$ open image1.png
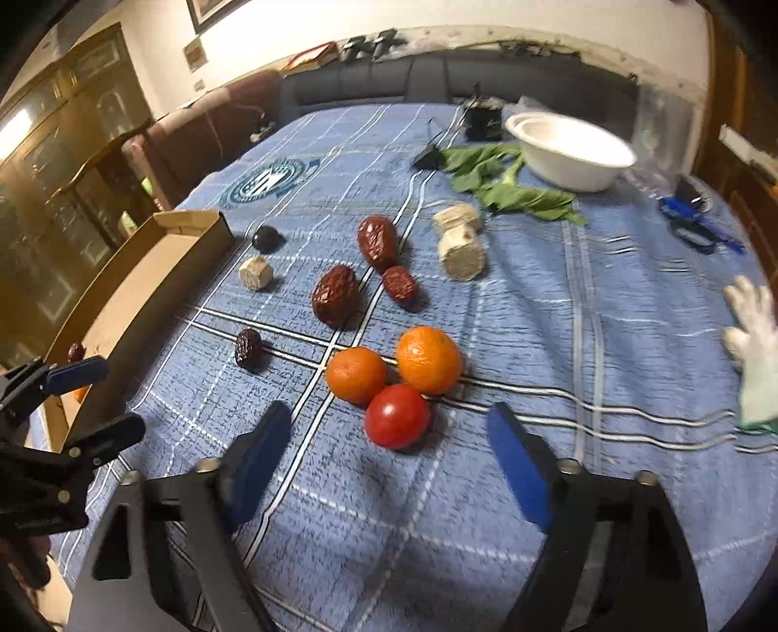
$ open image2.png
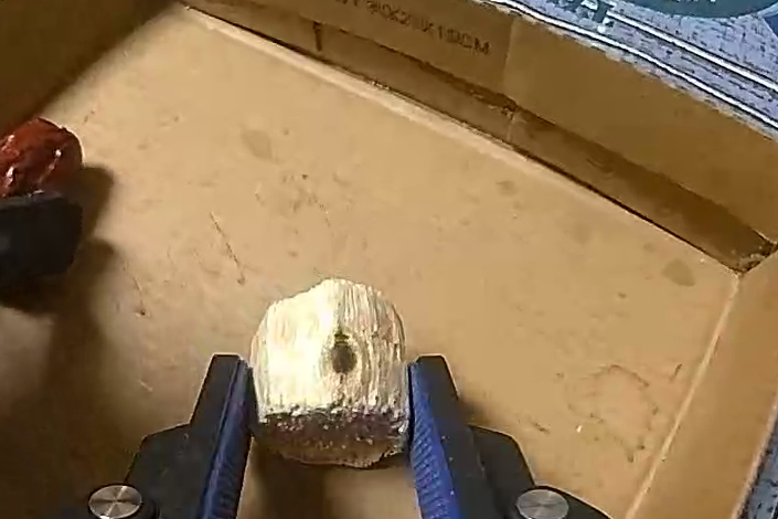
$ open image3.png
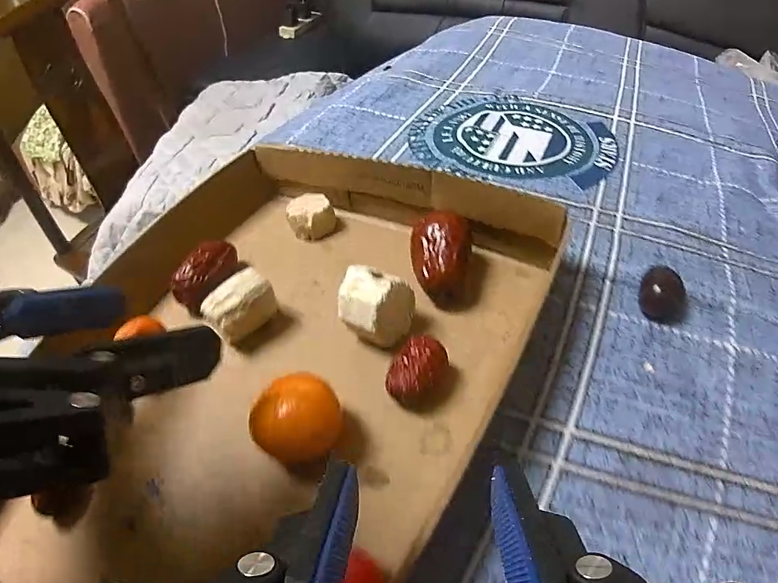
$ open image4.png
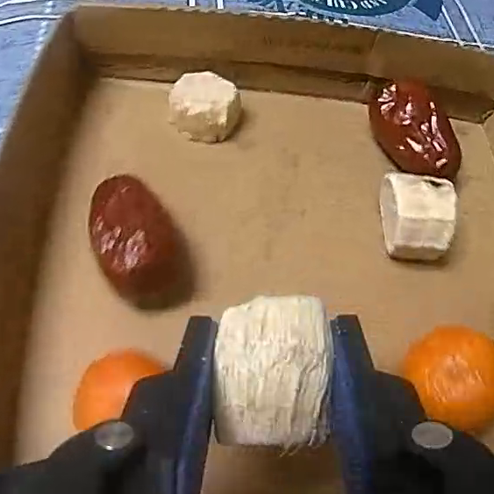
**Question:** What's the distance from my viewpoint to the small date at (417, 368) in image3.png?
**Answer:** The small date at (417, 368) in image3.png appears at a camera distance of 18.4 centimetres.

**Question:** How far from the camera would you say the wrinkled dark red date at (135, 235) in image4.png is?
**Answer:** From where the picture was taken, the wrinkled dark red date at (135, 235) in image4.png is about 15.3 centimetres away.

